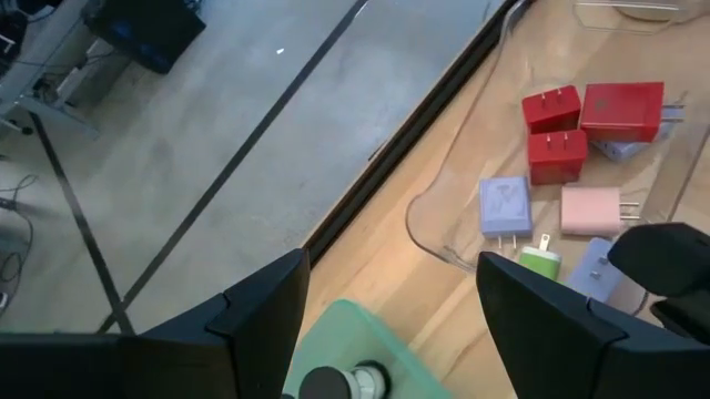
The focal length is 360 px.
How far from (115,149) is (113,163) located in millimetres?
112

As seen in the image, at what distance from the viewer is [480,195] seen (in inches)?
13.94

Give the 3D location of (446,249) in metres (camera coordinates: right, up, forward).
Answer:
(0.094, -0.050, 0.383)

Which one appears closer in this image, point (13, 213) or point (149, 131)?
point (149, 131)

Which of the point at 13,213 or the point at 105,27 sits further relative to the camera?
the point at 13,213

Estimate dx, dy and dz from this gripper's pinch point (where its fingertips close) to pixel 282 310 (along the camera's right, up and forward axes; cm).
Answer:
(-2.7, -0.5, -2.8)

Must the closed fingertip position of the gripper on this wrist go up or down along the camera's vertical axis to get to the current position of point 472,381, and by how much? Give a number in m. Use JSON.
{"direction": "down", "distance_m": 0.148}

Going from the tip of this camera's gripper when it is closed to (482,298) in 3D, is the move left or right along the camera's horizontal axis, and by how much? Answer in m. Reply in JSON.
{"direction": "right", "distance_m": 0.025}

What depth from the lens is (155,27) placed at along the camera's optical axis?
2252 mm

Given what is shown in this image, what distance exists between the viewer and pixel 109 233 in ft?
6.97

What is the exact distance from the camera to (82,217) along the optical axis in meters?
2.31

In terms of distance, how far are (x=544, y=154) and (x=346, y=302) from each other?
22.4 cm

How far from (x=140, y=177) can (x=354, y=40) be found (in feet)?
4.97

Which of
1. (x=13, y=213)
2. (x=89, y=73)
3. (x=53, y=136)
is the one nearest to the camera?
(x=89, y=73)

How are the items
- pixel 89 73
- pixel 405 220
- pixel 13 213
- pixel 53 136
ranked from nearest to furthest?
pixel 405 220 → pixel 89 73 → pixel 13 213 → pixel 53 136

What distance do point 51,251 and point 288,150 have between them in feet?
6.18

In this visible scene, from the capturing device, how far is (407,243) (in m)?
0.40

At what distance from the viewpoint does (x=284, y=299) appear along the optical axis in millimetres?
82

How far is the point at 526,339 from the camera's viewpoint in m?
0.08

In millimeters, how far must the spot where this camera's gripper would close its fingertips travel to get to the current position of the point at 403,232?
305

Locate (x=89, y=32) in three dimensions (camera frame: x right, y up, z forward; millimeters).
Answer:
(-1743, 1105, 2301)

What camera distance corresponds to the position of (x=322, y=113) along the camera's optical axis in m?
1.69

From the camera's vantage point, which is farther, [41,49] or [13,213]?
[13,213]

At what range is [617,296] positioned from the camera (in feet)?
1.00

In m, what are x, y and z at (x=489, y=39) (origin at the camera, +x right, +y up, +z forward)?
(0.160, 0.199, 0.434)

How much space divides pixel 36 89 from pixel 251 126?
64.57 inches

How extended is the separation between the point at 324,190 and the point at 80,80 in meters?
2.09
